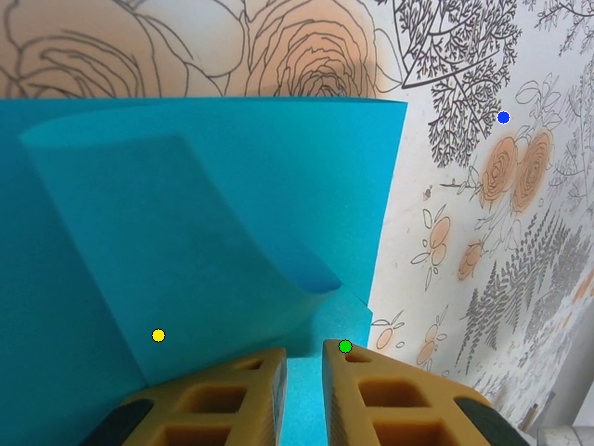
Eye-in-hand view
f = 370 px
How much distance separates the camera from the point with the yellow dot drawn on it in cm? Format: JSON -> {"result_cm": 6.7}
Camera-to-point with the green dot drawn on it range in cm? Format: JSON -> {"result_cm": 8.6}
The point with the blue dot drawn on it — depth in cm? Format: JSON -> {"result_cm": 13.3}
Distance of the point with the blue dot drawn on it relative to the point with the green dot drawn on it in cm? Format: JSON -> {"result_cm": 10.5}
